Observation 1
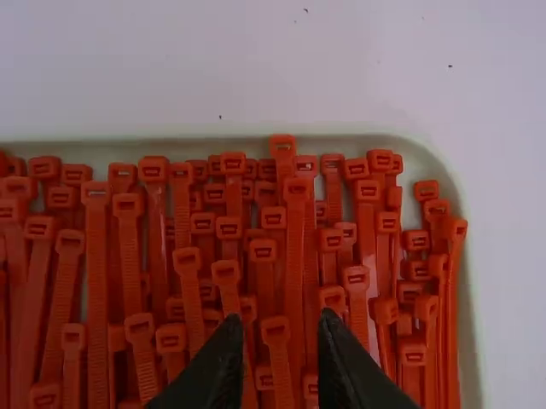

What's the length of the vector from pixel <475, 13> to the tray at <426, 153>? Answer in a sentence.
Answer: The real-world distance between pixel <475, 13> and the tray at <426, 153> is approximately 8.2 centimetres.
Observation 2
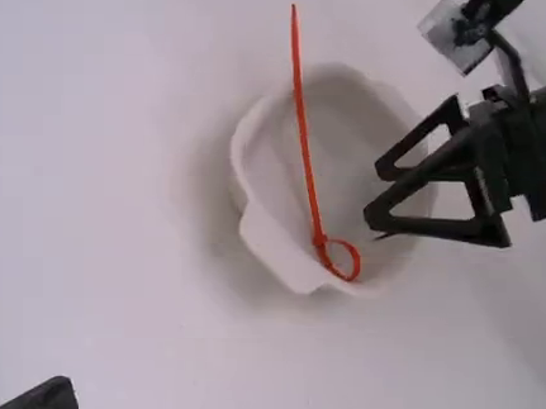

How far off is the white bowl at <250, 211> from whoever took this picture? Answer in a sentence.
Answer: In this image, the depth of the white bowl at <250, 211> is roughly 28.1 centimetres.
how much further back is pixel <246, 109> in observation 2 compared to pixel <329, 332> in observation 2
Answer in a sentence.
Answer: How much farther pixel <246, 109> in observation 2 is than pixel <329, 332> in observation 2 from the camera: 5.3 centimetres.
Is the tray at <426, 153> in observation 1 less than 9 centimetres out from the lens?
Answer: no
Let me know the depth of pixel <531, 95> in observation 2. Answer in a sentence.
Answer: Along the camera's viewing axis, pixel <531, 95> in observation 2 is 27.9 centimetres out.
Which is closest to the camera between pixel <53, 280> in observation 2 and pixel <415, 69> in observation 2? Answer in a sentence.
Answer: Of pixel <53, 280> in observation 2 and pixel <415, 69> in observation 2, the lower depth value goes to pixel <53, 280> in observation 2.
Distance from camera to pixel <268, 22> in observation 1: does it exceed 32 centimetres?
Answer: no
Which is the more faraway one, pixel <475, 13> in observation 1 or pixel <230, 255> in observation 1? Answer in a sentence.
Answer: Between pixel <475, 13> in observation 1 and pixel <230, 255> in observation 1, the one lying at greater depth is pixel <475, 13> in observation 1.
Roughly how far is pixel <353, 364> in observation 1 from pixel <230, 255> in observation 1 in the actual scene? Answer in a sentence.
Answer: Going straight from pixel <353, 364> in observation 1 to pixel <230, 255> in observation 1 covers 6.2 centimetres.
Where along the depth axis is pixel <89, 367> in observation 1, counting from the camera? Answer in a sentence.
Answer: Pixel <89, 367> in observation 1 has a depth from the camera of 11.0 centimetres.
